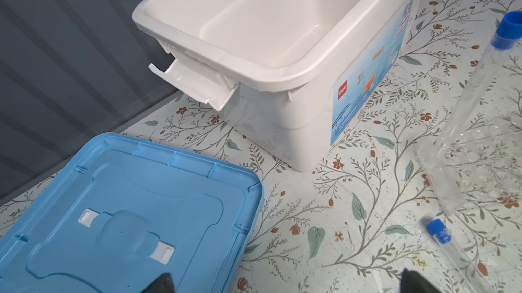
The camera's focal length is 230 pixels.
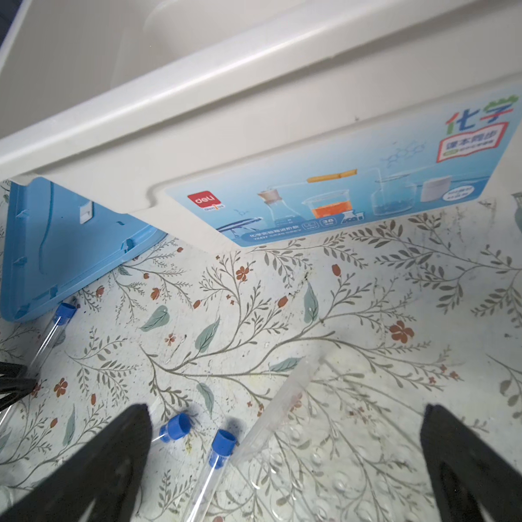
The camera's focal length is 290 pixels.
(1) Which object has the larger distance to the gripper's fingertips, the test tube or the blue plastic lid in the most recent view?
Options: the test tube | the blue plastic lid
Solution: the test tube
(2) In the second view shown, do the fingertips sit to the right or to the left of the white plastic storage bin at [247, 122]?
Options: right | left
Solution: right
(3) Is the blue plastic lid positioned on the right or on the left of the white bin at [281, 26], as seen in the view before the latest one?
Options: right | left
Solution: right
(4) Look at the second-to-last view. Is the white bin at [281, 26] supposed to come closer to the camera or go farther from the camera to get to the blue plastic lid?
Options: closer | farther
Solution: closer
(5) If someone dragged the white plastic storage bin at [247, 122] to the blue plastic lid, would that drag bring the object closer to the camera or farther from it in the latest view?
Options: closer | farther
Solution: farther
